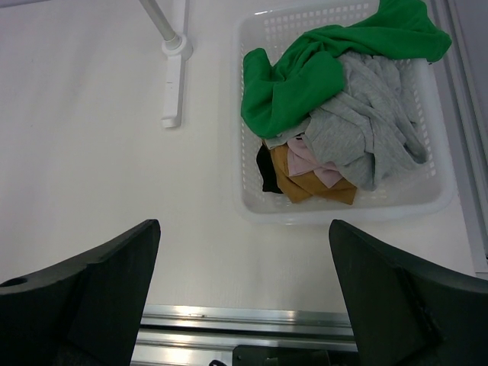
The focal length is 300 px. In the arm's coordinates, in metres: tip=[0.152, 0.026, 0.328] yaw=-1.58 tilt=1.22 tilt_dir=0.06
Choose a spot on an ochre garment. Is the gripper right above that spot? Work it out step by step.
Ochre garment: pixel (299, 188)
Going straight down, the gripper lands at: (286, 269)
Gap right in the image ≈ 0.026 m
Gap up in the image ≈ 0.111 m
Image right, in the arm's axes = (cos(yaw), sin(yaw)) = (cos(-1.58), sin(-1.58)) = (-0.009, -1.000)
Image up, in the arm's axes = (-sin(yaw), cos(yaw)) = (1.000, -0.009)
Move = gap right · image right + gap up · image up = 0.026 · (-0.009, -1.000) + 0.111 · (1.000, -0.009) = (0.111, -0.027) m
Target = tip + move = (0.152, 0.026) + (0.111, -0.027) = (0.263, -0.001) m
Distance to move = √(0.111² + (-0.027)²) = 0.114 m
Lined up (within 0.02 m)? 0.114 ≥ 0.02, so no
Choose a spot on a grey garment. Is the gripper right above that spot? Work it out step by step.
Grey garment: pixel (363, 130)
Going straight down, the gripper lands at: (286, 269)
Gap right in the image ≈ 0.103 m
Gap up in the image ≈ 0.140 m
Image right, in the arm's axes = (cos(yaw), sin(yaw)) = (cos(-1.58), sin(-1.58)) = (-0.009, -1.000)
Image up, in the arm's axes = (-sin(yaw), cos(yaw)) = (1.000, -0.009)
Move = gap right · image right + gap up · image up = 0.103 · (-0.009, -1.000) + 0.140 · (1.000, -0.009) = (0.139, -0.104) m
Target = tip + move = (0.152, 0.026) + (0.139, -0.104) = (0.291, -0.078) m
Distance to move = √(0.139² + (-0.104)²) = 0.174 m
Lined up (within 0.02 m)? 0.174 ≥ 0.02, so no
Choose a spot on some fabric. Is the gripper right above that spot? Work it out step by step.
Fabric: pixel (282, 91)
Going straight down, the gripper lands at: (286, 269)
Gap right in the image ≈ 0.015 m
Gap up in the image ≈ 0.192 m
Image right, in the arm's axes = (cos(yaw), sin(yaw)) = (cos(-1.58), sin(-1.58)) = (-0.009, -1.000)
Image up, in the arm's axes = (-sin(yaw), cos(yaw)) = (1.000, -0.009)
Move = gap right · image right + gap up · image up = 0.015 · (-0.009, -1.000) + 0.192 · (1.000, -0.009) = (0.192, -0.017) m
Target = tip + move = (0.152, 0.026) + (0.192, -0.017) = (0.344, 0.009) m
Distance to move = √(0.192² + (-0.017)²) = 0.193 m
Lined up (within 0.02 m)? 0.193 ≥ 0.02, so no
